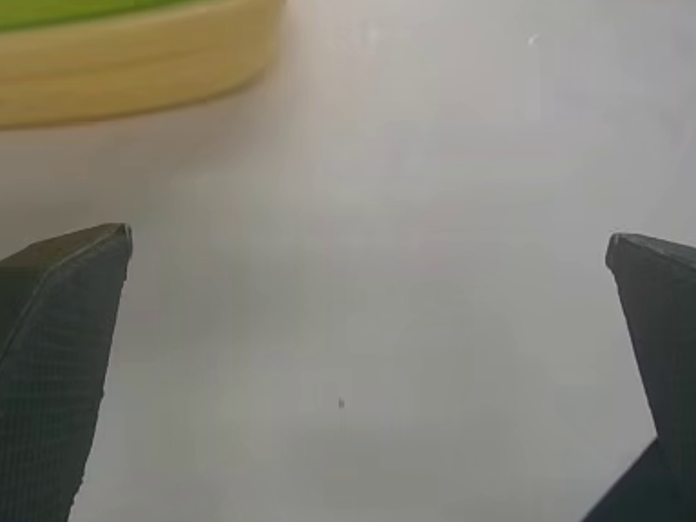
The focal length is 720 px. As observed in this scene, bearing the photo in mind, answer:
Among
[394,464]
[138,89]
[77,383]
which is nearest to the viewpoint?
[77,383]

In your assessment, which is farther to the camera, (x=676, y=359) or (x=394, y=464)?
(x=394, y=464)

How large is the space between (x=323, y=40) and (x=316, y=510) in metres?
0.132

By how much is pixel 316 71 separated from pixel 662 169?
94 mm

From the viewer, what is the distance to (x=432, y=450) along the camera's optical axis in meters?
0.135

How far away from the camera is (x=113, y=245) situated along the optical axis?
9.2 cm

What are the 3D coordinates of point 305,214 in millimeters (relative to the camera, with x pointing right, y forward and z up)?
(-10, 169, 11)

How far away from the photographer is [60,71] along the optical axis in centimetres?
16.7

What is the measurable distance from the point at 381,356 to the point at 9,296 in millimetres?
88

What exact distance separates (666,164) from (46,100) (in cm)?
15.6

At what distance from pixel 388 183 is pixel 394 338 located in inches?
1.67

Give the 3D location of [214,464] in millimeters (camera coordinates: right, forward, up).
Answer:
(-24, 132, -37)

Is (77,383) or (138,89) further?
(138,89)

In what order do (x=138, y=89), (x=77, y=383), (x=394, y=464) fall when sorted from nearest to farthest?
(x=77, y=383), (x=394, y=464), (x=138, y=89)

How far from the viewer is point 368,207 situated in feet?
0.556

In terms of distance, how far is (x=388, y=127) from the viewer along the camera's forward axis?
18.4cm

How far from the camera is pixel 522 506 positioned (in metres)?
0.129

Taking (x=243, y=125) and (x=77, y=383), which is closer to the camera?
(x=77, y=383)

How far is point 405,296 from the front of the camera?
0.506 feet

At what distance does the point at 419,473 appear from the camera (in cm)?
13.3

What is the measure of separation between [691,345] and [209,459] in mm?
86

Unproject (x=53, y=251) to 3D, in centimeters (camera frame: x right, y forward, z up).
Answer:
(-3.4, 8.1, 0.1)

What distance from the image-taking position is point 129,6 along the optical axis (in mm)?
155
